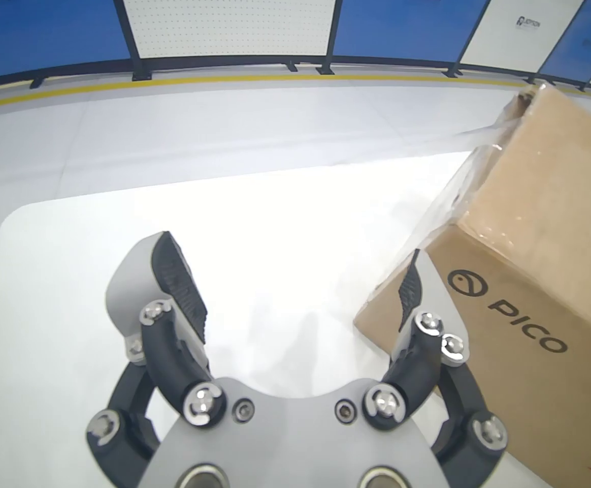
A string stretched from point <458, 164> to point <383, 365> would measure 37 centimeters.
Depth comparison of point <383, 365> and point <286, 153>: the farther is point <286, 153>.
Point <433, 45> lies at roughly 222 centimeters from the camera.
The depth gap between point <293, 218> and the farther point <458, 164> is 10 centimeters.
